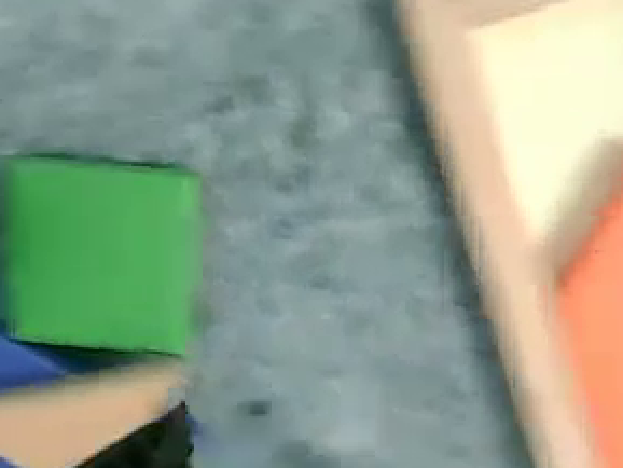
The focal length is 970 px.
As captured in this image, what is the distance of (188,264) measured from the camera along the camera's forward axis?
183 millimetres

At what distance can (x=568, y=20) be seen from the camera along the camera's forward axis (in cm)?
18.2

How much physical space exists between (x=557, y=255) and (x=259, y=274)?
57 millimetres

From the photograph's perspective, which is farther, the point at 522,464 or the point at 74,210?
the point at 522,464

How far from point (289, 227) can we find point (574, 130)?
0.056 metres

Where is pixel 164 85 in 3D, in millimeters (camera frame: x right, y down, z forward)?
(-28, -28, 185)

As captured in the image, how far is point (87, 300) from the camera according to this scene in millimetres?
184

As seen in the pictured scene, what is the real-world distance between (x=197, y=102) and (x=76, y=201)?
0.030 m

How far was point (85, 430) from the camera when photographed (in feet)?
0.600

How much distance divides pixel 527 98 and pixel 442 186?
2.2 cm

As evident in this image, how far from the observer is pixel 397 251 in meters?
0.191

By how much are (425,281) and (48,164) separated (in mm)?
76

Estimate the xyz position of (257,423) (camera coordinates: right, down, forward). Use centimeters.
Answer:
(-1.1, 3.9, 19.9)

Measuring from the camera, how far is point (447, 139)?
179mm

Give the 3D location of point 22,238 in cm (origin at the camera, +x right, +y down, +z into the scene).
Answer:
(-5.5, 0.1, 18.2)

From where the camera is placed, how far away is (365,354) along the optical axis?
0.643 ft

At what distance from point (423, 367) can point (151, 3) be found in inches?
3.47

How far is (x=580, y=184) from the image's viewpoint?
188 mm

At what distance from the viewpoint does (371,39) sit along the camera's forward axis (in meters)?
0.183
